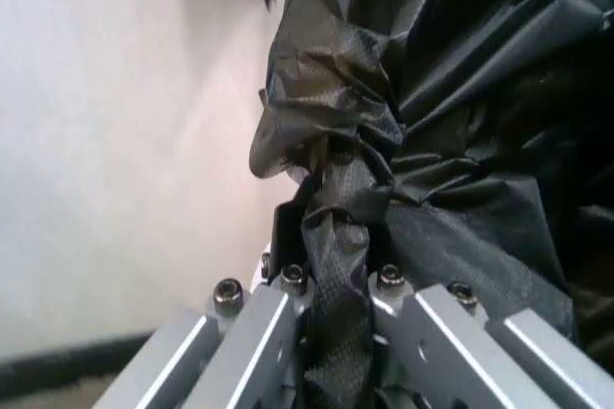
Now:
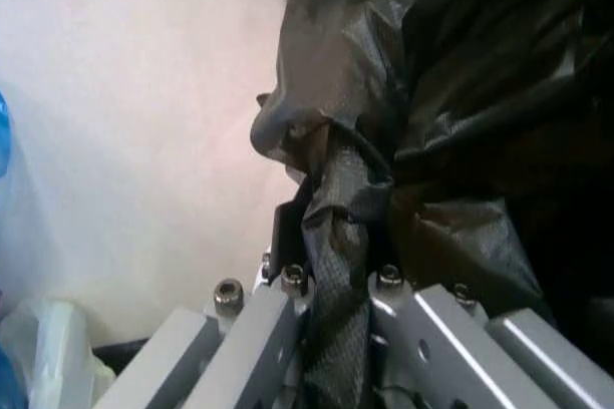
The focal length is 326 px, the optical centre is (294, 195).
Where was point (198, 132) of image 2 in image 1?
[80, 112]
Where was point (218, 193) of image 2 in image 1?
[105, 184]
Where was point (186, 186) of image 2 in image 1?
[65, 173]
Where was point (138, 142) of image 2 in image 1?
[1, 114]
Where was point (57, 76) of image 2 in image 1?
out of view
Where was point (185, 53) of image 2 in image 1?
[63, 18]
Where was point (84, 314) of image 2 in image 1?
out of view
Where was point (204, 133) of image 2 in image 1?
[88, 114]
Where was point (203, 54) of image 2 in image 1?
[86, 23]
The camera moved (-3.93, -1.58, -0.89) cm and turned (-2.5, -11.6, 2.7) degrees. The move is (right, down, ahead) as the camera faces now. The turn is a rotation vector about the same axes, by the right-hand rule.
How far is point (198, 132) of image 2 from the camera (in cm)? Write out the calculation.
In image 1: (80, 112)
Lens distortion: small, but non-square pixels can throw off triangulation
Depth by eye ≈ 36.1 cm
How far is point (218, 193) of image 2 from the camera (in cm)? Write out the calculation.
In image 1: (105, 184)
Lens distortion: small
Without the rotation = (105, 184) rotated by (2.5, 11.6, -2.7) degrees = (184, 178)
Disparity in x = 184 - 218 = -34 px
Pixels from centre = 184 - 294 = -110 px
Depth = (focal length · move right - pixels from centre · move ahead) / disparity = (326 · (-3.93) - (-110) · (-0.89)) / (-34) = (-1281.18 - 97.9) / (-34) = -1379.08 / (-34) = 40.6 cm
